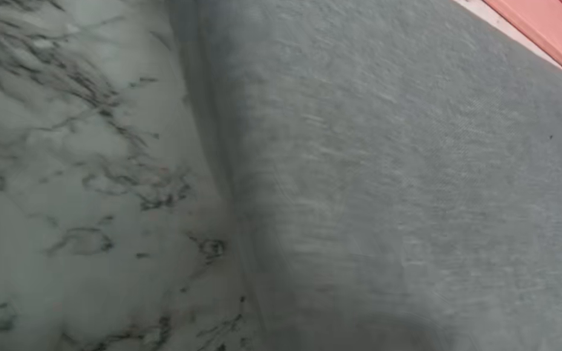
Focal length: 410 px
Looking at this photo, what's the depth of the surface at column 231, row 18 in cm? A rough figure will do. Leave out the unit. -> 12
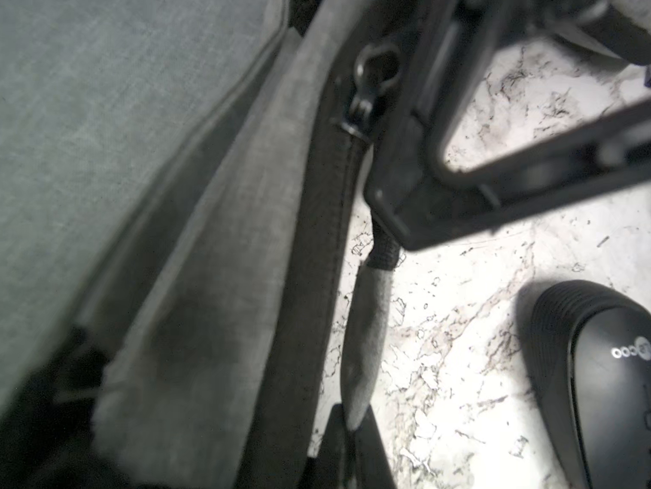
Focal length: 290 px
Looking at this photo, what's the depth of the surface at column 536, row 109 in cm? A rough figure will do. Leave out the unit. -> 19
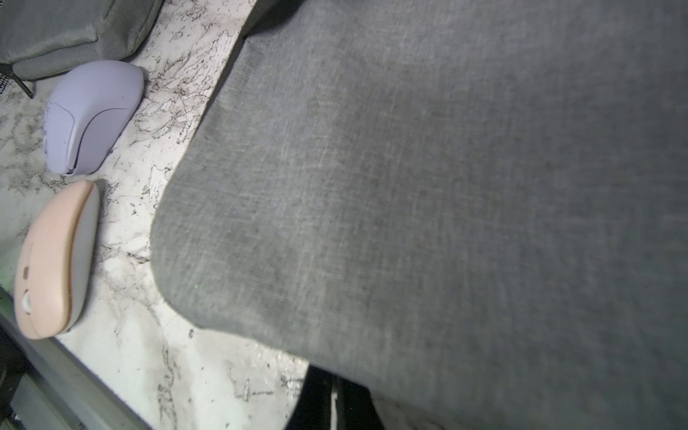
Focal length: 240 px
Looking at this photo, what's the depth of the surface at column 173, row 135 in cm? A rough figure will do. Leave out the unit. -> 19
